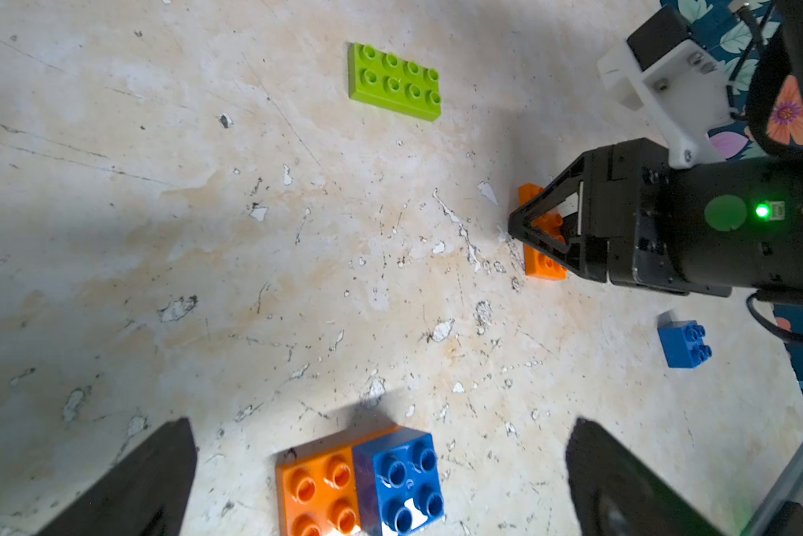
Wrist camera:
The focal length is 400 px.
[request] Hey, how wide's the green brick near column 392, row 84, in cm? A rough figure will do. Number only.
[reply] 3
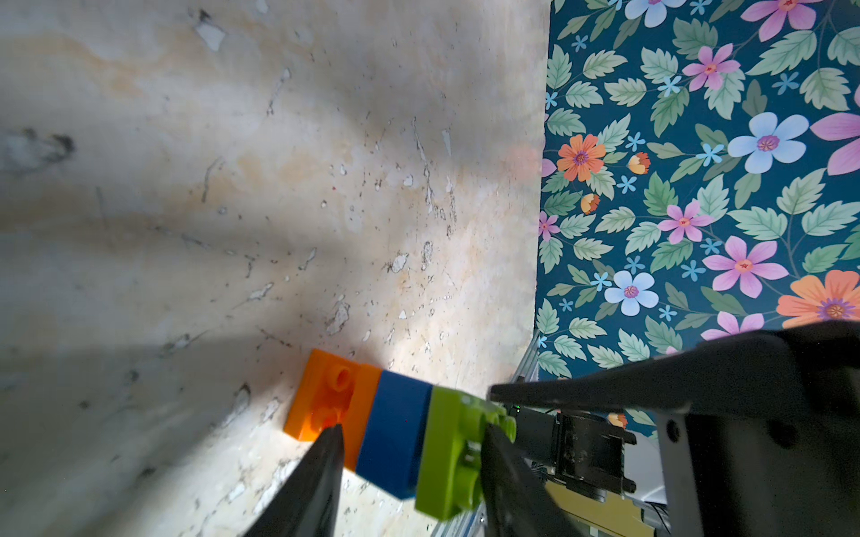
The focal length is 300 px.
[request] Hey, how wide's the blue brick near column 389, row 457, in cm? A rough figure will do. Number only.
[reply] 2
